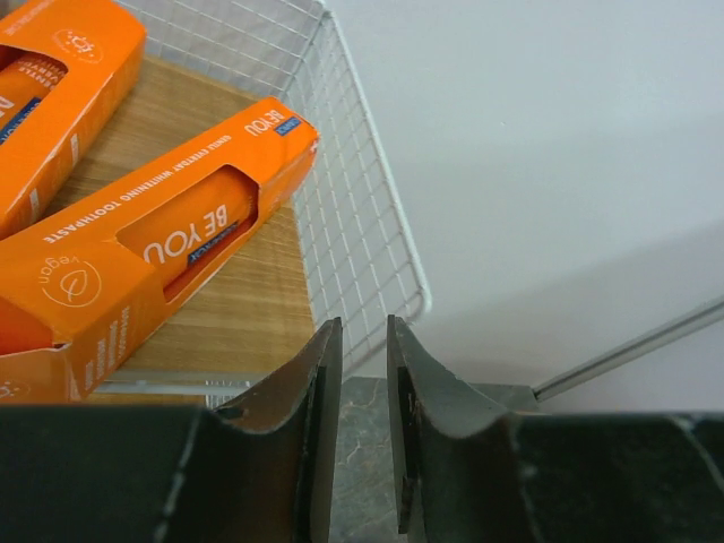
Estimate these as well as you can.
The surface at (14, 381) is how far from the camera? (in cm) Use a full sentence.
Answer: The depth of the surface at (14, 381) is 10.6 cm.
Okay, how far behind the surface at (52, 427) does the surface at (348, 308) sit? (in cm) Use a full sentence.
Answer: From the viewpoint, the surface at (348, 308) is farther than the surface at (52, 427) by approximately 15.5 cm.
Is the surface at (515, 319) at less than 50 cm from the camera?
Answer: no
Figure out the depth difference between the surface at (589, 188) and the closer surface at (560, 25)
(in cm) Use a full sentence.
Answer: The difference in camera distance, the surface at (589, 188) minus the surface at (560, 25), is 14.8 cm.
